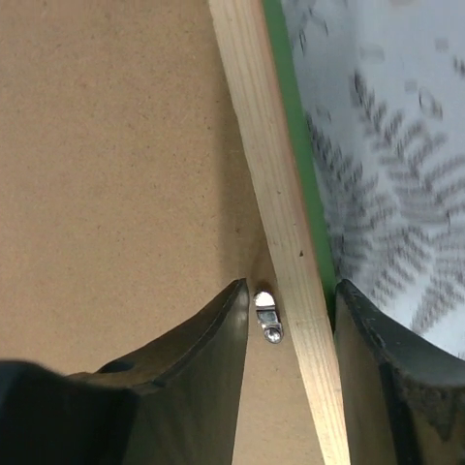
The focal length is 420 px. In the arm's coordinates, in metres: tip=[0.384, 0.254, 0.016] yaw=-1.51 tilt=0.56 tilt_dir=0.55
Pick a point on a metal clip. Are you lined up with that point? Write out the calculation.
Metal clip: pixel (263, 299)
Spot straight below the gripper: (289, 288)
Error right in the image ≈ -0.010 m
Error up in the image ≈ -0.005 m
Image right, in the arm's axes = (cos(yaw), sin(yaw)) = (cos(-1.51), sin(-1.51)) = (0.061, -0.998)
Image up, in the arm's axes = (-sin(yaw), cos(yaw)) = (0.998, 0.061)
Move = error right * image right + error up * image up = -0.010 * (0.061, -0.998) + (-0.005) * (0.998, 0.061) = (-0.006, 0.010) m
Target = tip + move = (0.384, 0.254) + (-0.006, 0.010) = (0.378, 0.264) m
Length of the move = sqrt((-0.006)^2 + 0.010^2) = 0.012 m
Lined up (within 0.02 m)? 0.012 < 0.02, so yes
